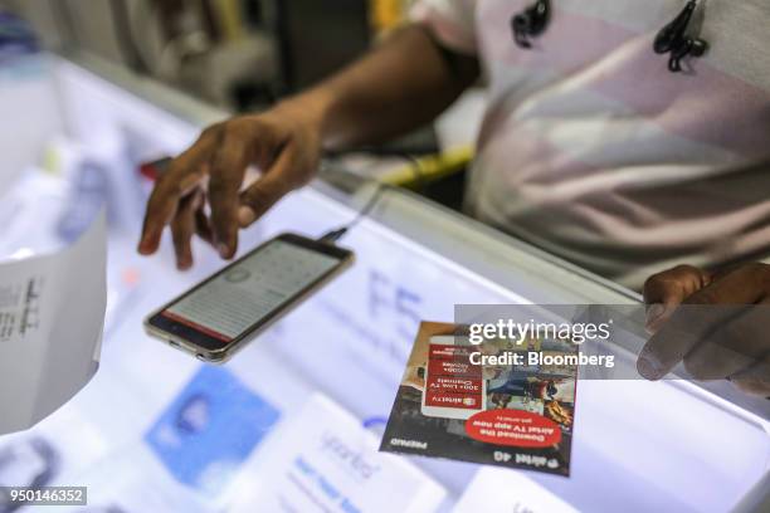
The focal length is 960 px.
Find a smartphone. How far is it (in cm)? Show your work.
Position in the image: (245, 297)
Opposite edges: (162, 340), (339, 247)
Size in pixels = √((339 − 162)² + (340 − 247)²) = 200 px
Actual size ≈ 12.6 cm
Distance = focal length × actual size / size in pixels = 960 × 12.6 / 200 = 60.5 cm
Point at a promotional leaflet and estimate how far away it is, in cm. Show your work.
Position in the image: (486, 400)
Opposite edges: (398, 395), (574, 405)
Size in pixels = √((574 − 398)² + (405 − 395)²) = 176 px
Actual size ≈ 9.4 cm
Distance = focal length × actual size / size in pixels = 960 × 9.4 / 176 = 51.3 cm
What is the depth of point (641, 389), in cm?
51.8
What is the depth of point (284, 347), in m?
0.647
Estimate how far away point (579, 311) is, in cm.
54.9
